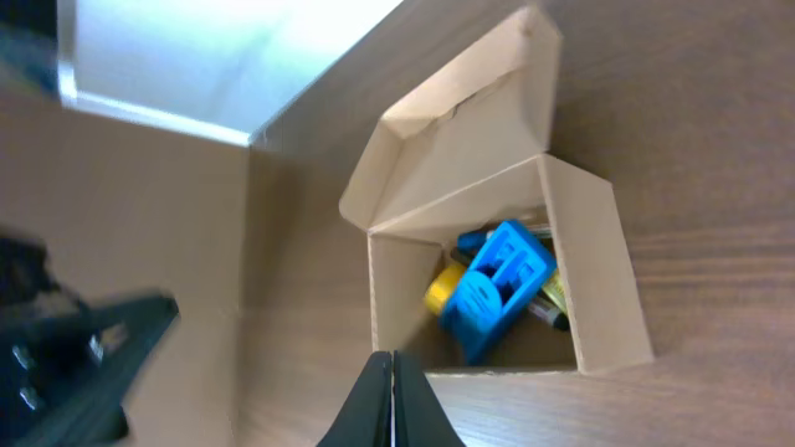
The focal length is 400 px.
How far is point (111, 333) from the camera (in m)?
0.202
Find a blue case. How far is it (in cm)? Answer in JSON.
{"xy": [512, 267], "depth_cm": 31.7}
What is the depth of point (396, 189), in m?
0.397
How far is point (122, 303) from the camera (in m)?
0.200
